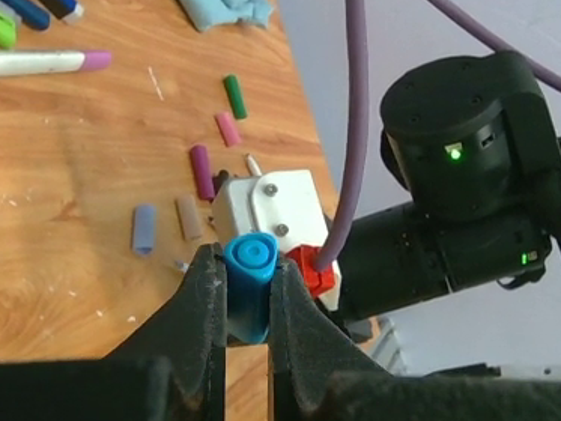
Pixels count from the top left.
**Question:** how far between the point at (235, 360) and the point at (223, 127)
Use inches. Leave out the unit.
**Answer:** 17.4

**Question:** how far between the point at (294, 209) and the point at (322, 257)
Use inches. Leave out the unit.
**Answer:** 1.0

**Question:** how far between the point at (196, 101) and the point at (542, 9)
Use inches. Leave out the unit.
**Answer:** 19.3

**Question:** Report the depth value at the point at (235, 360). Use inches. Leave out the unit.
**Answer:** 3.2

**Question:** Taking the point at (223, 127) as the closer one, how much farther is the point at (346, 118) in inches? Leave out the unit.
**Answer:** 12.4

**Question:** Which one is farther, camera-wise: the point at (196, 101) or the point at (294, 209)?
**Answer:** point at (196, 101)

